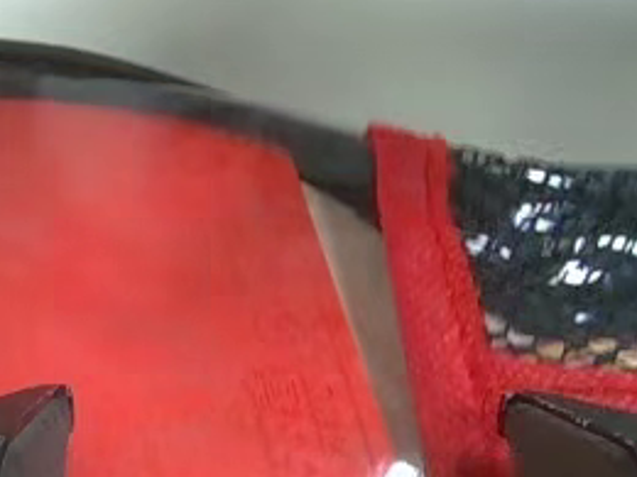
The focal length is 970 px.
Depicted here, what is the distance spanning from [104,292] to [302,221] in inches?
1.20

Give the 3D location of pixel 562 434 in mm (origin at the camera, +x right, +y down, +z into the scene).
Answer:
(23, 19, 92)

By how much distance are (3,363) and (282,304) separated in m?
0.038

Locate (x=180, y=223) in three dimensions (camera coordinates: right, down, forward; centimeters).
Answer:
(-2.0, -0.2, 14.0)

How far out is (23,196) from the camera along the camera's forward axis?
0.141 meters

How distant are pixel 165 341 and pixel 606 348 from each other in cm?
5.7

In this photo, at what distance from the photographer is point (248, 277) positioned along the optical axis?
0.133m

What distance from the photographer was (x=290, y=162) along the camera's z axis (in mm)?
150

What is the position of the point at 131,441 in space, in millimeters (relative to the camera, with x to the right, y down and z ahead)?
(-23, 25, 114)

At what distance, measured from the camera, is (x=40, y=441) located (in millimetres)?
89

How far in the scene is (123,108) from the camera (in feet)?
0.507

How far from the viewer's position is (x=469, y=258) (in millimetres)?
134

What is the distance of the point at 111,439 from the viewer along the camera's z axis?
114mm

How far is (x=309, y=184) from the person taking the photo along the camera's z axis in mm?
147

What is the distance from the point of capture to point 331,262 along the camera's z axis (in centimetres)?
13.5

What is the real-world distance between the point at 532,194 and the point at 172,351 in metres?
0.057

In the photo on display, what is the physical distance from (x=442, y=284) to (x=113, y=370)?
45 millimetres

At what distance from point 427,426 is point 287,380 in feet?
0.061
